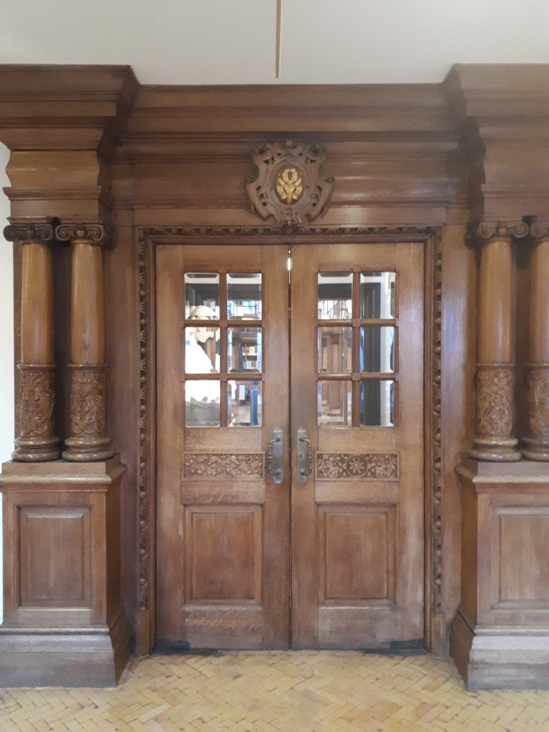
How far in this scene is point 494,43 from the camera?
2078 mm

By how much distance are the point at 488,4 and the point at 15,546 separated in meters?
2.86

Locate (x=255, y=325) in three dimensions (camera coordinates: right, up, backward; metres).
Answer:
(-0.09, 0.20, -2.63)

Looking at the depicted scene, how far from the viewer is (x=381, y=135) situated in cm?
246

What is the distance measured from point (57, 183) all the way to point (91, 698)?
224 cm

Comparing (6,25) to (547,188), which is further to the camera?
(547,188)

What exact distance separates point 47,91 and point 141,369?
1266 millimetres

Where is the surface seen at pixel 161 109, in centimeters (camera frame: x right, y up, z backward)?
(-51, 116, -241)

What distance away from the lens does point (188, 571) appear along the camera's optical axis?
2.63m

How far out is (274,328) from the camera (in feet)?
8.59

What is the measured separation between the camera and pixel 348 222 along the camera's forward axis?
100 inches

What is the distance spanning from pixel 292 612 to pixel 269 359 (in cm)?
125

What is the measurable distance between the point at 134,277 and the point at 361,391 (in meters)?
1.24

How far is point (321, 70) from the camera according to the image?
225 centimetres

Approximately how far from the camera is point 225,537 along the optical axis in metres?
2.62

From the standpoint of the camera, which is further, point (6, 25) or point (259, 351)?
point (259, 351)

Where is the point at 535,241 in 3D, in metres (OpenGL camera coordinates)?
(1.19, 0.57, -2.42)

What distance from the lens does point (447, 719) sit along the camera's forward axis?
6.97 ft

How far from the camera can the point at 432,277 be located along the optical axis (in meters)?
2.57

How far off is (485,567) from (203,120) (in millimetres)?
2377
